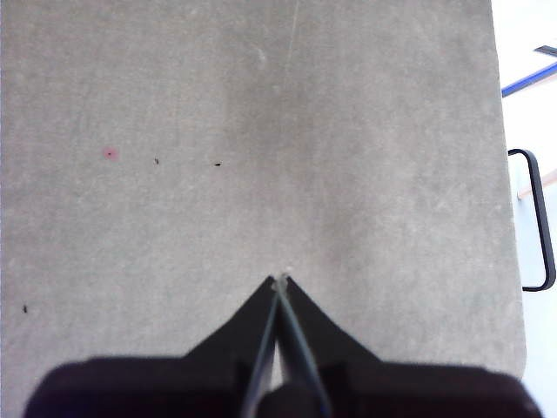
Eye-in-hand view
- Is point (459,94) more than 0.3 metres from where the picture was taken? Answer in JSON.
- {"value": true}
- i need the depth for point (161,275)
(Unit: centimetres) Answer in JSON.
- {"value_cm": 33.0}
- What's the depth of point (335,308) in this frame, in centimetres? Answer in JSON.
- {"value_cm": 39.1}
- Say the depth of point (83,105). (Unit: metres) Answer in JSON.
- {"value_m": 0.324}
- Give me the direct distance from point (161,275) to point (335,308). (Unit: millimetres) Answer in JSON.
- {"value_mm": 171}
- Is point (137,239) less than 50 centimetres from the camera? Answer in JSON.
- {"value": true}
